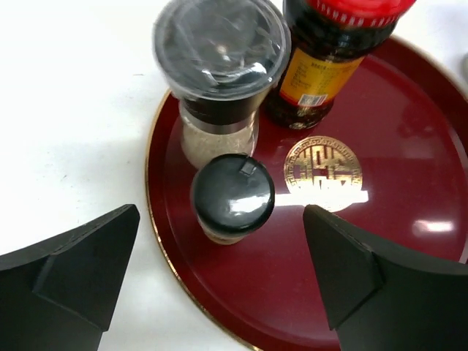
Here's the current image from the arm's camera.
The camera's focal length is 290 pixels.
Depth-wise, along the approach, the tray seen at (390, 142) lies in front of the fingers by 11.3 cm.
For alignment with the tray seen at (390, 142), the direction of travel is right.
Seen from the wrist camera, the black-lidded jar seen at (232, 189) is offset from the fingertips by 0.7 cm right.
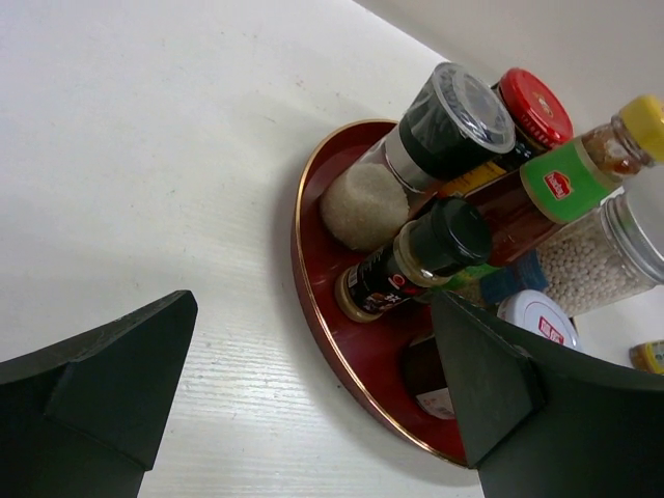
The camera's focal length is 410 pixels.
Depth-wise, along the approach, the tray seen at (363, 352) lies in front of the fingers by 4.1 cm.
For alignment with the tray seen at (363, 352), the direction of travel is right.
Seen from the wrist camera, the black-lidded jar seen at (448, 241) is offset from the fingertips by 6.7 cm right.
